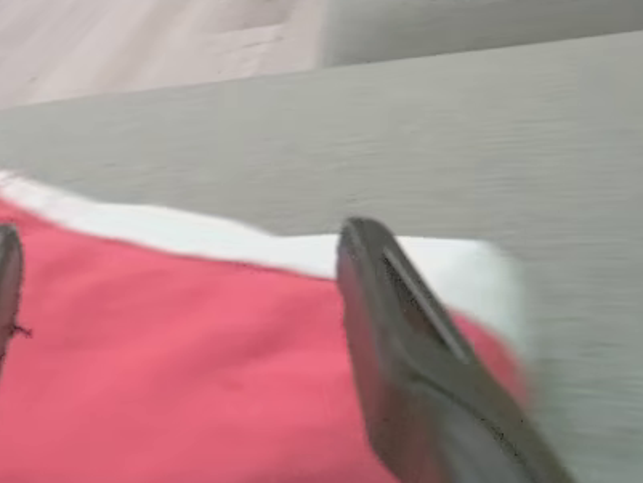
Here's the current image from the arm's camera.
Relative to the camera, the spot at pixel 465,219 sits at a depth of 9.8 inches.
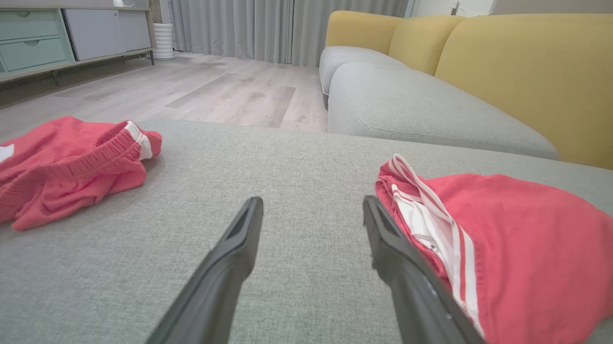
Relative to the camera, the spot at pixel 181,79 sits at a depth of 84.7 inches.
